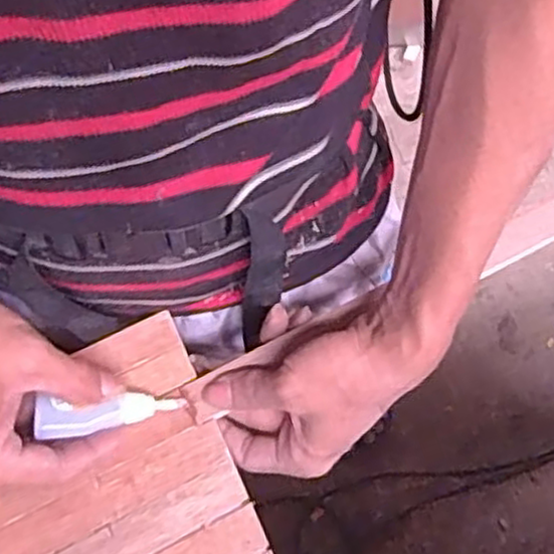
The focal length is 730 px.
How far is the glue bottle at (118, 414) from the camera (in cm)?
42.7
